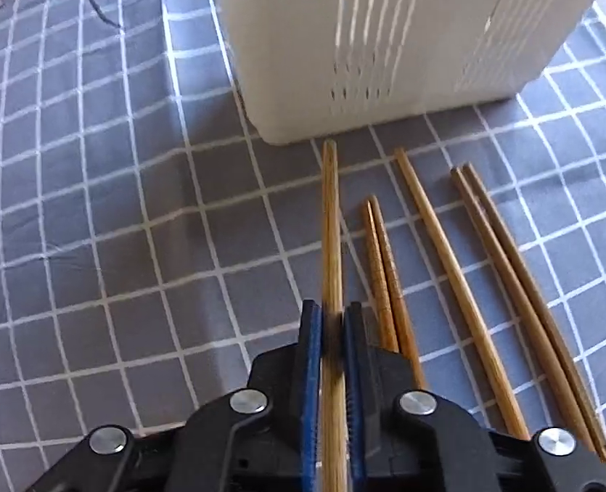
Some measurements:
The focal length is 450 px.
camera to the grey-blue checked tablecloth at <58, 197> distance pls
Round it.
18 centimetres
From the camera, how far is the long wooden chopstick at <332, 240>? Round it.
14 centimetres
